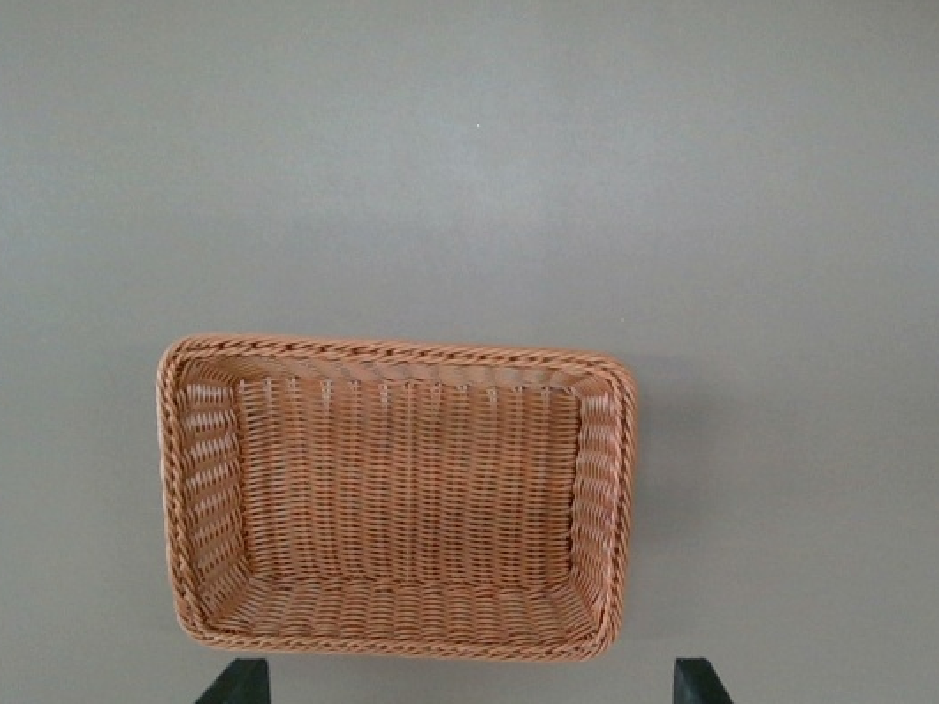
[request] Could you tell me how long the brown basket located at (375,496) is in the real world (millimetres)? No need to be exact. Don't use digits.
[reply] Three hundred forty millimetres.
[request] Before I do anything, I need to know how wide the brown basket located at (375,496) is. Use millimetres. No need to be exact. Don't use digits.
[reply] Two hundred thirty-seven millimetres.
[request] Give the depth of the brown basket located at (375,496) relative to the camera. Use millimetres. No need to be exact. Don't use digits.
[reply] Five hundred sixty-two millimetres.
